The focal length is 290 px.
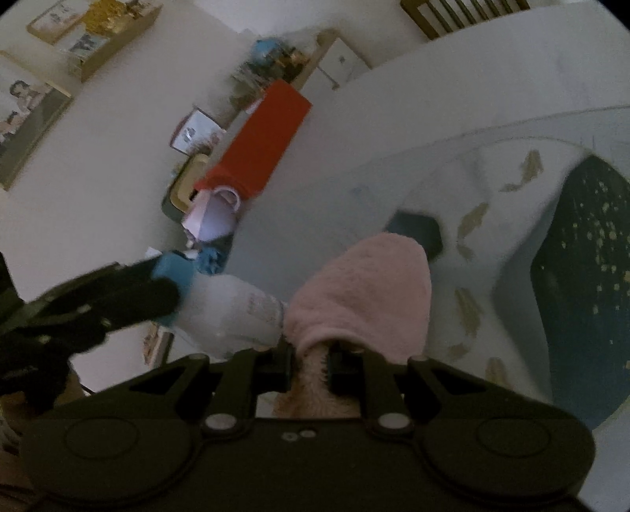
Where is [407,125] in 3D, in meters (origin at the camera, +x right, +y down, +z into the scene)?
(0.116, -0.177, 0.314)

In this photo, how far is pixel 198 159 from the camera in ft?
2.37

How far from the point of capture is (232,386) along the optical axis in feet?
0.24

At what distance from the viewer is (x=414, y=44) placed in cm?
84.3

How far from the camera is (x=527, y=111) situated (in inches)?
7.41

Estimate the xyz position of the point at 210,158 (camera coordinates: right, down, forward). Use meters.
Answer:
(-0.266, -0.288, 0.690)

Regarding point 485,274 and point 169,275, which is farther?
point 485,274

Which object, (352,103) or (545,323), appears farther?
(352,103)

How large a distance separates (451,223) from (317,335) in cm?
16.0

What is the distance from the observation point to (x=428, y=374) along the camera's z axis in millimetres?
79

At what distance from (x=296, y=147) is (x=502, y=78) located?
1.341ft

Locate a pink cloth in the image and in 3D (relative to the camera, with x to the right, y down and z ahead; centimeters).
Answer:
[362, 291], at (2.4, 1.0, 13.8)

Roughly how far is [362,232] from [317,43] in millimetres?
1053

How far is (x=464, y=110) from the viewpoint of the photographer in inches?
9.88

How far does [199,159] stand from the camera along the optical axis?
72.6cm

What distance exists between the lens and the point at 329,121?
1.616ft

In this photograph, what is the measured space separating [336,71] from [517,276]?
1018 mm

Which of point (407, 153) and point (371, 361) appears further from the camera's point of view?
point (407, 153)
